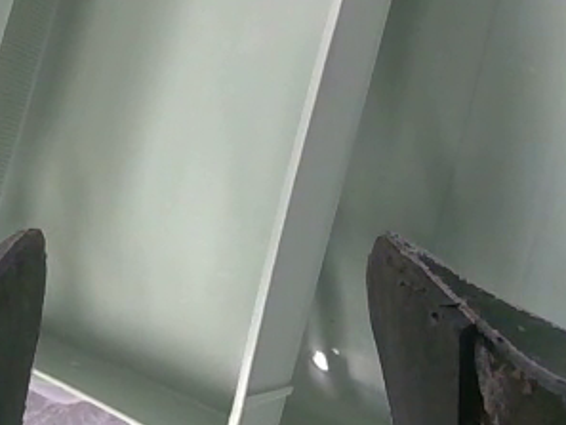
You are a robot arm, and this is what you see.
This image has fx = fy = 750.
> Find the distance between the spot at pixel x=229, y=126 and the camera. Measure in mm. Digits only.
297
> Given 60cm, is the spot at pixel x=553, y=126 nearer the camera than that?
Yes.
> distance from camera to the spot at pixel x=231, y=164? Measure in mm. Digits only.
295
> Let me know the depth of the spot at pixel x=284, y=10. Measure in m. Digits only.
0.292
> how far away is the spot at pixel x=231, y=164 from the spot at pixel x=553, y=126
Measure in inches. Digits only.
6.7
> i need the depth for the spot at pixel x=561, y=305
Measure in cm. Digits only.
36.3
